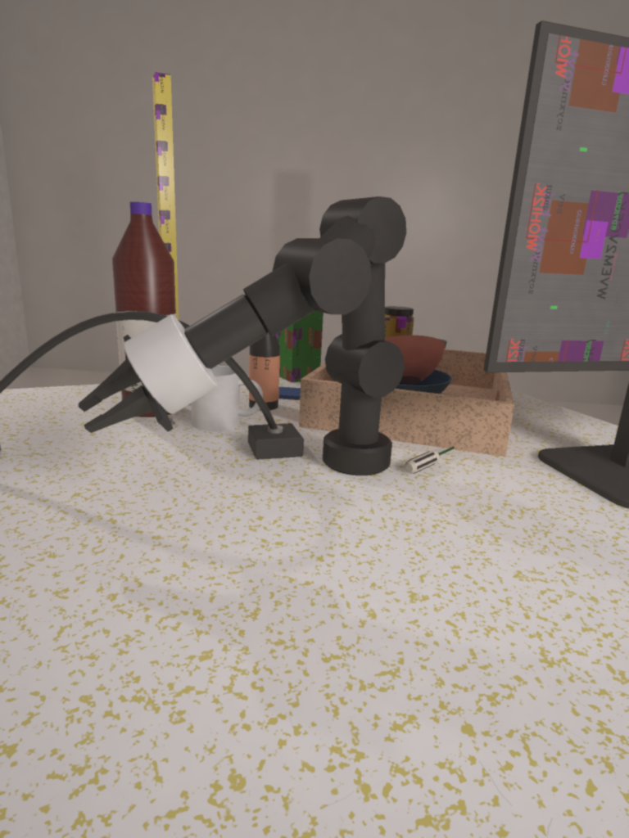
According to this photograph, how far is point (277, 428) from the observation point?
2.231ft

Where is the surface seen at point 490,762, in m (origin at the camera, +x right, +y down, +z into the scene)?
(0.095, 0.185, 0.279)

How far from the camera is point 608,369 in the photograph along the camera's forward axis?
0.600 meters

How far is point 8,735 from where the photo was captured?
0.919 feet

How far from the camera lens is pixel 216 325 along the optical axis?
0.464 m

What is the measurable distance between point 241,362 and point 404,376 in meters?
3.057

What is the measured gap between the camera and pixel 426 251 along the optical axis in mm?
3513

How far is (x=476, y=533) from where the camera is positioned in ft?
1.671

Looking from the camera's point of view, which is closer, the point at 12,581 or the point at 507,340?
the point at 12,581

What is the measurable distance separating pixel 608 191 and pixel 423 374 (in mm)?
419

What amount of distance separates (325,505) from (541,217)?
36.6 centimetres

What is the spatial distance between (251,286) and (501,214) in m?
3.432

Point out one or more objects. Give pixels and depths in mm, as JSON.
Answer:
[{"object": "screwdriver", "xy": [423, 461], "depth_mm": 646}, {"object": "mug", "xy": [221, 403], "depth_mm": 745}]

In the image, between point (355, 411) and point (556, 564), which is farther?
point (355, 411)

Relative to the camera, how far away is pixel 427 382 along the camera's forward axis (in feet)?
3.257

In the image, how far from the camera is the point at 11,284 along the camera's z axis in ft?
12.121

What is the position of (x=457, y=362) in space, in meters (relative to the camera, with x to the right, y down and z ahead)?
(0.297, -0.118, 1.076)

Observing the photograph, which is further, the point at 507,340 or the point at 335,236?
the point at 507,340
